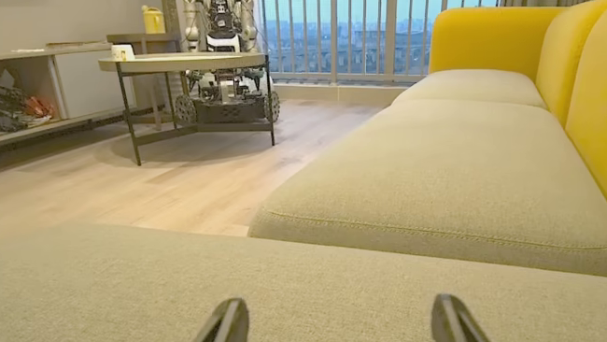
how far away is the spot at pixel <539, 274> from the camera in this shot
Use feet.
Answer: About 1.4ft
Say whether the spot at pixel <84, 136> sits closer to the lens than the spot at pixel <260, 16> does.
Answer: Yes
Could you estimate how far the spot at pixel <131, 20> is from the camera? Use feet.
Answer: About 11.5ft
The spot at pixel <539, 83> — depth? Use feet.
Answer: About 7.2ft
